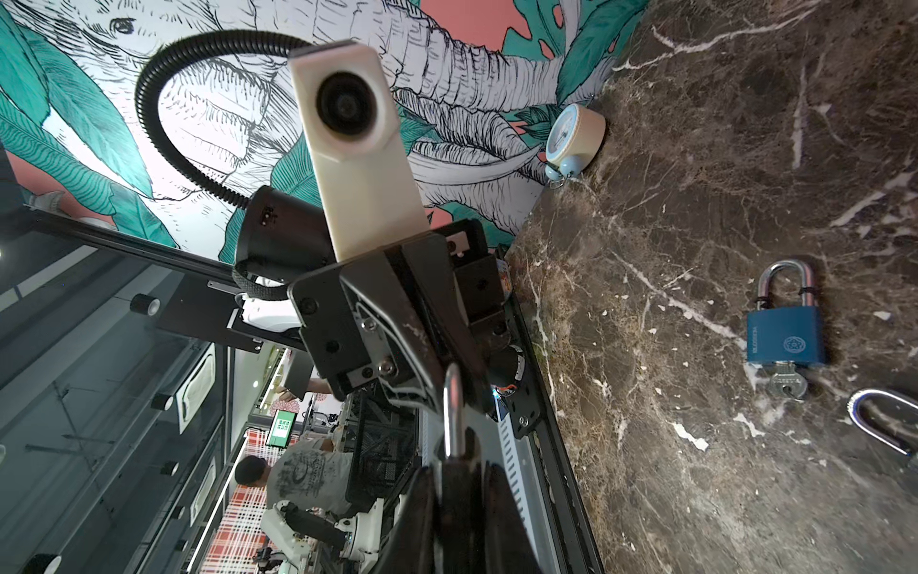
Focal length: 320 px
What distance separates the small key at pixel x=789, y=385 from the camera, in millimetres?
208
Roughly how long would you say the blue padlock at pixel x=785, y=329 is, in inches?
3
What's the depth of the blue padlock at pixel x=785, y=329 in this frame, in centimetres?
21
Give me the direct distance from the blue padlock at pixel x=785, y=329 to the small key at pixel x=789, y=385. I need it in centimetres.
3
